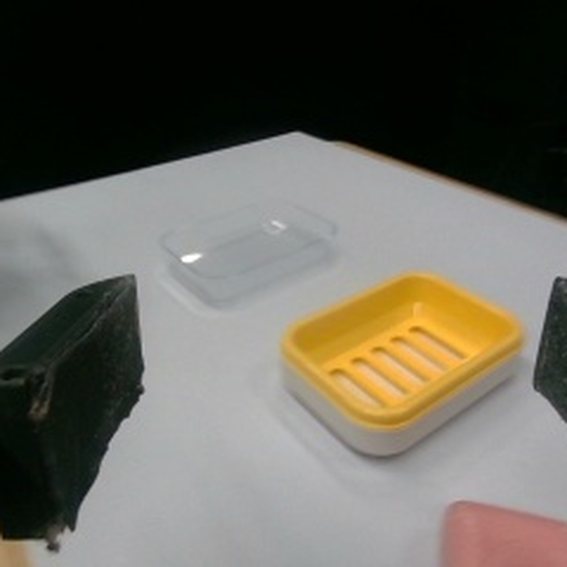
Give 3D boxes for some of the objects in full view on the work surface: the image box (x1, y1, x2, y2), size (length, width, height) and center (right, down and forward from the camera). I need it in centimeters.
yellow soap dish: [281, 272, 524, 456]; [13.3, 9.6, 3.7]; [7.0, 4.5, 30.5] cm

